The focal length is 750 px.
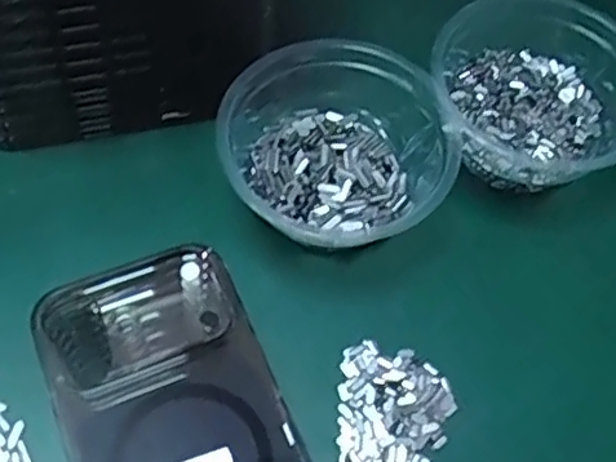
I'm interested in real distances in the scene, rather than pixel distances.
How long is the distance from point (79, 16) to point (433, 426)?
24.3 centimetres

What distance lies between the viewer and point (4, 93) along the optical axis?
1.216 ft

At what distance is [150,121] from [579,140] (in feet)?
0.752

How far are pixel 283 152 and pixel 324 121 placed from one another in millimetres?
30

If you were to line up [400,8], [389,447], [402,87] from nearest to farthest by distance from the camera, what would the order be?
[389,447], [402,87], [400,8]

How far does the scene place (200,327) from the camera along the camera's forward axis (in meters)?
0.276

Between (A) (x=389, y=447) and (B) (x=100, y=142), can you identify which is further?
(B) (x=100, y=142)

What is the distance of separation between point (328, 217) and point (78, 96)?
142 millimetres

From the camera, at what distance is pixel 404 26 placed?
76.1 centimetres

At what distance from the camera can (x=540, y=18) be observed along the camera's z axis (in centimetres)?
41.4

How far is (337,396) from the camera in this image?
1.116 feet

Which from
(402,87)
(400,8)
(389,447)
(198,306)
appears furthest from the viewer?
(400,8)

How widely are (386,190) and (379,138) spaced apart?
2.9 centimetres

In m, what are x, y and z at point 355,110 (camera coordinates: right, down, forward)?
(0.025, -0.063, 0.390)

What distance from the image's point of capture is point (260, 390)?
0.885 feet

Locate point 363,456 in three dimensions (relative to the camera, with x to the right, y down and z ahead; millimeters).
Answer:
(24, 98, 327)

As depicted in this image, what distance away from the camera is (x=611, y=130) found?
1.290ft

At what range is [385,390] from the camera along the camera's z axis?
340 mm

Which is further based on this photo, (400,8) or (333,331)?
(400,8)

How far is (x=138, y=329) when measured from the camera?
0.905 ft

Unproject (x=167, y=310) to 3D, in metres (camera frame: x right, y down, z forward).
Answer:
(-0.052, 0.029, 0.278)

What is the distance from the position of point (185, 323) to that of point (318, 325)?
94 mm

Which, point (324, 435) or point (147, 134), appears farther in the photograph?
point (147, 134)
